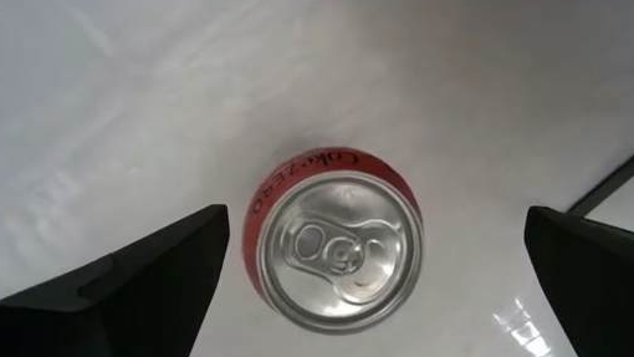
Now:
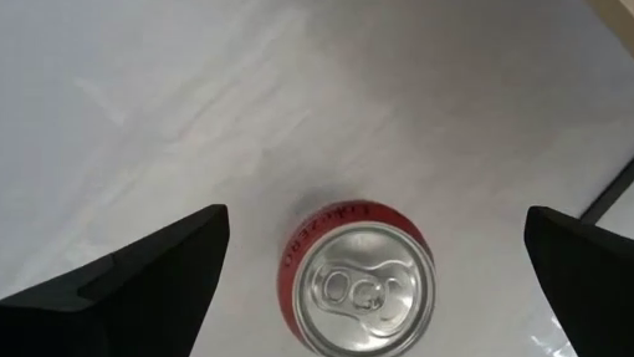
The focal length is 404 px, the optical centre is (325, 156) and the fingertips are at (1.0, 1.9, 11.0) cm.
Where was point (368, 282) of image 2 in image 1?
[346, 241]
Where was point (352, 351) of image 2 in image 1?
[318, 315]
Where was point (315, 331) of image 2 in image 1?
[278, 289]
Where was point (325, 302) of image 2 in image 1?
[293, 258]
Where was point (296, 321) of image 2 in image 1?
[258, 275]
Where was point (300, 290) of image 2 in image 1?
[267, 241]
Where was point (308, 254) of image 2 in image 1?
[281, 201]
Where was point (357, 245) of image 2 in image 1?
[339, 198]
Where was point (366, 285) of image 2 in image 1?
[343, 244]
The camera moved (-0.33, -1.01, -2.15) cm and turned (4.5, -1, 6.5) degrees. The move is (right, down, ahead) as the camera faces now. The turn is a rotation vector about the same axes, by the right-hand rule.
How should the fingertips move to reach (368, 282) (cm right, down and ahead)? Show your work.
Same point in image 1: (346, 241)
Lens distortion: small
With the camera's turn undone = (346, 241) rotated by (-4.5, 1, -6.5) degrees = (365, 271)
Disparity in y = 271 - 282 = -11 px
Pixels from centre = 271 - 156 = 115 px
Depth = (focal length * move down - pixels from centre * move ahead) / disparity = (404 * (-1.01) - 115 * (-2.15)) / (-11) = (-408.04 - (-247.25)) / (-11) = -160.79 / (-11) = 14.6 cm
Right of the camera = (x - centre x) * depth / focal length = (368 - 325) * 14.6 / 404 = 1.6 cm
Down from the camera = (y - centre y) * depth / focal length = (282 - 156) * 14.6 / 404 = 4.6 cm
From the fingertips = (right, down, depth) - fingertips = (1.6, 4.6, 14.6) - (1.0, 1.9, 11.0) = (0.6, 2.7, 3.6) cm
Is that point where the fingertips would close? no
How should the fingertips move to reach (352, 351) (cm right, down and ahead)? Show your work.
Same point in image 1: (318, 315)
Lens distortion: small
With the camera's turn undone = (318, 315) rotated by (-4.5, 1, -6.5) degrees = (345, 352)
Disparity in x = 345 - 352 = -7 px, too small to triangulate
Depth: about 14.9 cm
Right of the camera = (x - centre x) * depth / focal length = (352 - 325) * 14.9 / 404 = 1.0 cm
Down from the camera = (y - centre y) * depth / focal length = (351 - 156) * 14.9 / 404 = 7.2 cm
From the fingertips = (right, down, depth) - fingertips = (1.0, 7.2, 14.9) - (1.0, 1.9, 11.0) = (0.0, 5.3, 3.9) cm
Is that point where the fingertips would close? no
